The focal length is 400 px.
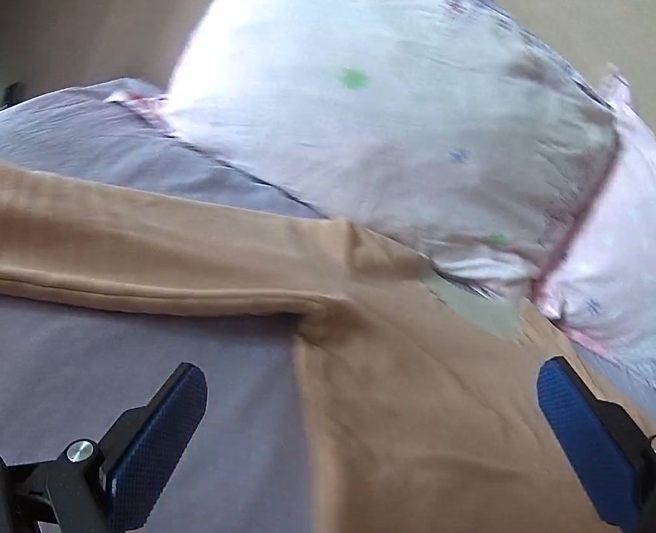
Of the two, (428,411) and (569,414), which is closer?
(569,414)

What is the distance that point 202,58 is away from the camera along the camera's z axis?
0.391m

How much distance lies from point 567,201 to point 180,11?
2.093 ft

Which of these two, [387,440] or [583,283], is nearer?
[387,440]

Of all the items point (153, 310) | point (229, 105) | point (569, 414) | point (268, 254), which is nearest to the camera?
point (569, 414)

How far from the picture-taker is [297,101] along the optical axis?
1.325 ft

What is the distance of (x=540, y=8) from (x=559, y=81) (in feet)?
0.551

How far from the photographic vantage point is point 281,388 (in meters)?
0.213

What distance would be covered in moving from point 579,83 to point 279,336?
492 mm

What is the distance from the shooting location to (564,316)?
585 mm

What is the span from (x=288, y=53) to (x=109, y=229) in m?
0.284

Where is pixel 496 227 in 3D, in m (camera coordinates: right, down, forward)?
(0.207, -0.048, 0.462)

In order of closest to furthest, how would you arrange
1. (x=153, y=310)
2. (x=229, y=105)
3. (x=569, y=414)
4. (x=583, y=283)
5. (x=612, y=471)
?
(x=612, y=471) → (x=569, y=414) → (x=153, y=310) → (x=229, y=105) → (x=583, y=283)

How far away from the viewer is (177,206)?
28.5 centimetres

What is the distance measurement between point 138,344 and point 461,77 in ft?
1.358

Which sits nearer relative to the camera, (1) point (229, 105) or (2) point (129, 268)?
(2) point (129, 268)

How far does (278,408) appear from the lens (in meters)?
0.200

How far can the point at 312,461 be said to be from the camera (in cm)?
18.2

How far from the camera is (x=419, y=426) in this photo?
236mm

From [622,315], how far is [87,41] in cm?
103.4

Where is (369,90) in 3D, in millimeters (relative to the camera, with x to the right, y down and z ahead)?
(42, -191, 405)

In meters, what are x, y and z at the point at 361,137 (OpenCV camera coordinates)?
(0.034, -0.138, 0.414)

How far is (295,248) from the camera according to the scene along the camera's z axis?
1.080ft
